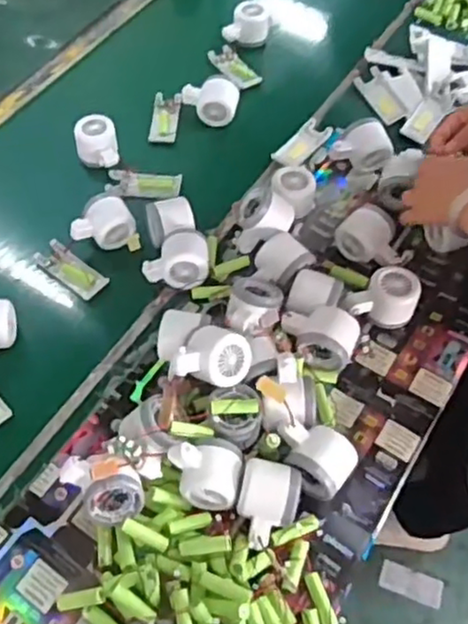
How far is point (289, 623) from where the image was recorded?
0.602 m

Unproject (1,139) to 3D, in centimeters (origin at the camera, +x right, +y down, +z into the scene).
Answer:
(-35.5, -26.1, 96.1)

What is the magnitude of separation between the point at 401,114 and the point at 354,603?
36.42 inches

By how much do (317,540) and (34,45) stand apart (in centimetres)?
91.4

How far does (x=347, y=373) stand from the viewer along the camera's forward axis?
2.517ft

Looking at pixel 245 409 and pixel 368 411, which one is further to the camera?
pixel 368 411

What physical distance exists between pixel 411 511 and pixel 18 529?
2.752 feet

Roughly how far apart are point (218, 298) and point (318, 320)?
12.7 centimetres

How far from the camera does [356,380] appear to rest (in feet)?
2.499

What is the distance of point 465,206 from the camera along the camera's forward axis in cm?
71.0

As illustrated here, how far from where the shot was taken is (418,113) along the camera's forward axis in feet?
3.250

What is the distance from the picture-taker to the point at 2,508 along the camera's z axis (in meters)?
0.650

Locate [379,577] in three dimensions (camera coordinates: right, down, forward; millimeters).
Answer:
(284, 528, 1321)

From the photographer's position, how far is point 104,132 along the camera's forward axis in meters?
0.914

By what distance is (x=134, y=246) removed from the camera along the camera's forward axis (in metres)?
0.857

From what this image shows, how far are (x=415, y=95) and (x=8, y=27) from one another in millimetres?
688

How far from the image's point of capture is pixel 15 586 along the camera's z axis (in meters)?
0.610

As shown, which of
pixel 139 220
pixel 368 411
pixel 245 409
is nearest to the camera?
pixel 245 409

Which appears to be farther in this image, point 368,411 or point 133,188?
point 133,188

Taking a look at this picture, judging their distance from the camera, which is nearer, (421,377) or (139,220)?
(421,377)

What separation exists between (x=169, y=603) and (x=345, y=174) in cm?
60.8

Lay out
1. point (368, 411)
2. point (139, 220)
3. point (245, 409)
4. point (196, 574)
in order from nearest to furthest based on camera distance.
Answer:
point (196, 574) < point (245, 409) < point (368, 411) < point (139, 220)

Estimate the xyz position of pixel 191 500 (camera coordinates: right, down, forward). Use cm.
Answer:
(-4.4, 18.7, 64.3)
